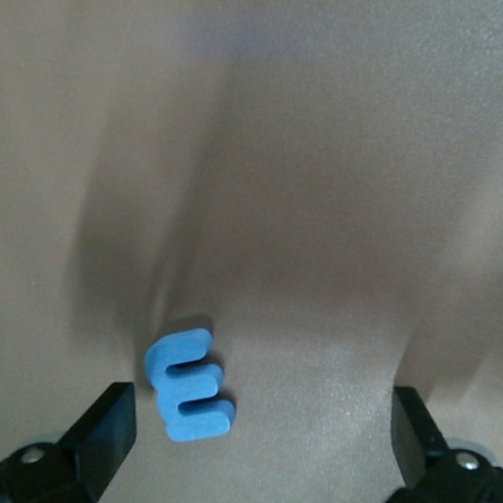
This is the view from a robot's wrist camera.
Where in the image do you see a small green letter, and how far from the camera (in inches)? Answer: I'd need a view that shows the small green letter, and this one doesn't.
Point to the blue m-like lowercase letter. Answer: (186, 384)
